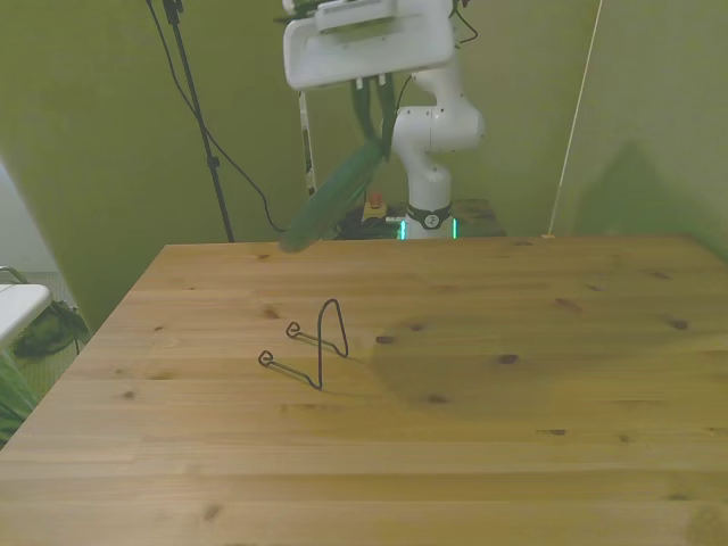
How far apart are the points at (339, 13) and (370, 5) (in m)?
0.04
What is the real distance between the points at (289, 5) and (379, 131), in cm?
17.0
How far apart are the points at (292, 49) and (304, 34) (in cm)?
2.1
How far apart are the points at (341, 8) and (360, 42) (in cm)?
4.2
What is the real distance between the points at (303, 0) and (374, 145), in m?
0.17
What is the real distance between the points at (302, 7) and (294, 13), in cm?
1.3
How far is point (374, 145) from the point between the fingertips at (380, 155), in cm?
1.7
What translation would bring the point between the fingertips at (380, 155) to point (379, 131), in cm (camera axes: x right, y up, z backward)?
-0.2, 2.4, 1.7
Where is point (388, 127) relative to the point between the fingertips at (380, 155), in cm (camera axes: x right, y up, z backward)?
0.9, 2.9, 1.4
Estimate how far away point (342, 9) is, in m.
0.50
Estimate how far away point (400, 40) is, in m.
0.50
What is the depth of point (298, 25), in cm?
51.3
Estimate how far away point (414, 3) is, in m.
0.49
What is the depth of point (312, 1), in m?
0.49
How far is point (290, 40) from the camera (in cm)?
51.8
